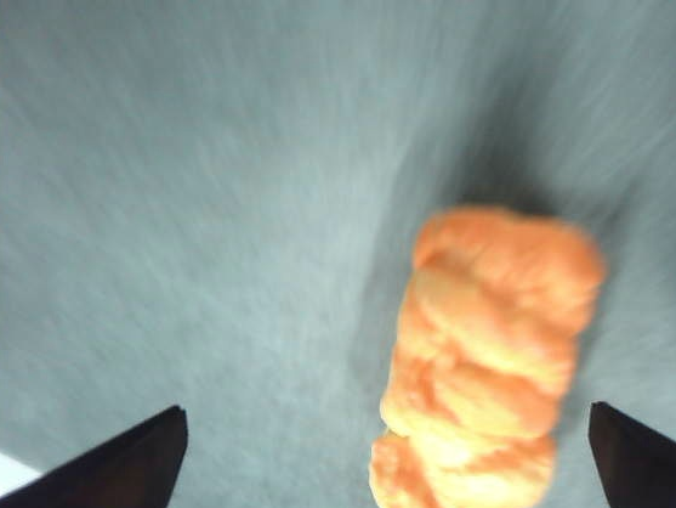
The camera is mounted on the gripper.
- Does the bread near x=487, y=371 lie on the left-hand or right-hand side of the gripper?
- right
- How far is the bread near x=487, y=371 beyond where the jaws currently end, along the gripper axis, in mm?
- 32 millimeters
